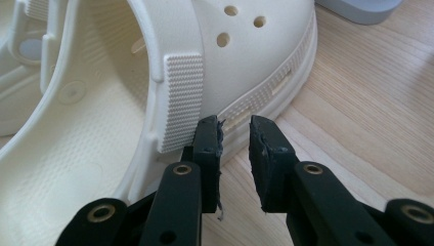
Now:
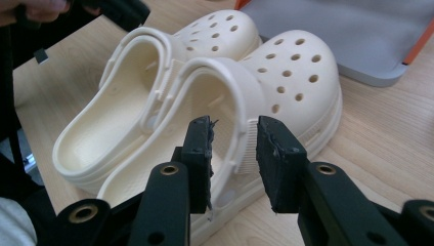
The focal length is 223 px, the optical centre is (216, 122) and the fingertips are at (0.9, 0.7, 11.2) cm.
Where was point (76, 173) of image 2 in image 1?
out of view
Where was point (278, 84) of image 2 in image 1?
[227, 3]
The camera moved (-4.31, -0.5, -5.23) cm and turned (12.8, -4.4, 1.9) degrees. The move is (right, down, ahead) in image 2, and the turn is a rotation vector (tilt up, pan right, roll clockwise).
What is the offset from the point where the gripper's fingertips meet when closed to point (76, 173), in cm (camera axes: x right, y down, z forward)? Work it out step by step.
In image 1: out of view, so can't triangulate
Depth ≈ 20.1 cm
Right of the camera ≈ -12.8 cm
Down from the camera ≈ 4.6 cm
From the fingertips = (right, down, depth) - fingertips = (-12.8, 4.6, 20.1) - (0.9, 0.7, 11.2) = (-13.7, 3.9, 8.9) cm
Between the fingers? no
